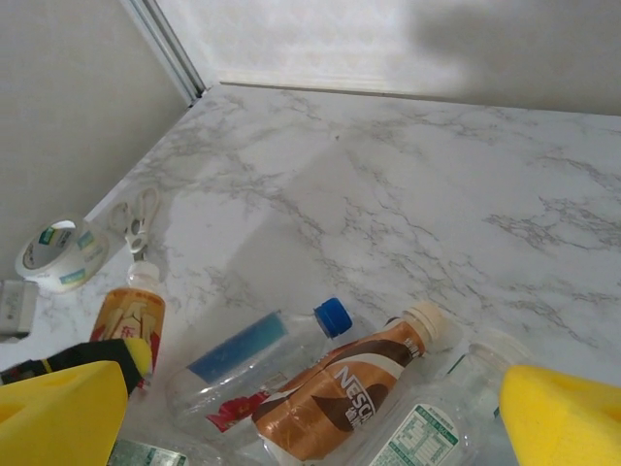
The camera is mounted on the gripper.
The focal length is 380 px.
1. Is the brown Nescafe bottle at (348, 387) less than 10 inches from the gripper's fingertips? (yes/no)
Yes
